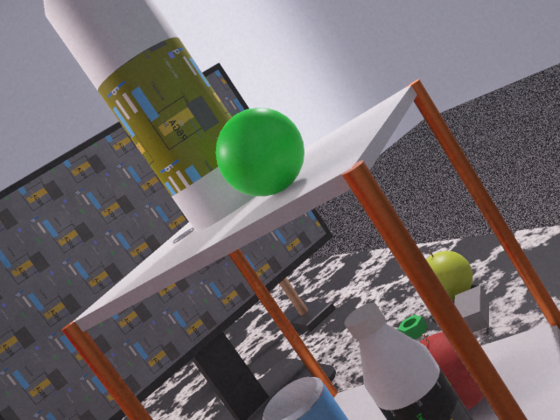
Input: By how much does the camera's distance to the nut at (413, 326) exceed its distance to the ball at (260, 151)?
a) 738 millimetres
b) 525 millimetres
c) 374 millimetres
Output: c
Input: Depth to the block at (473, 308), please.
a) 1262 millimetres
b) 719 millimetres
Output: b
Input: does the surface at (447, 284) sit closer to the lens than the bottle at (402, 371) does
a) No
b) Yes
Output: a
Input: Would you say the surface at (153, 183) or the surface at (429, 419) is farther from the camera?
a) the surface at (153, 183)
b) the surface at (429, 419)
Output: a
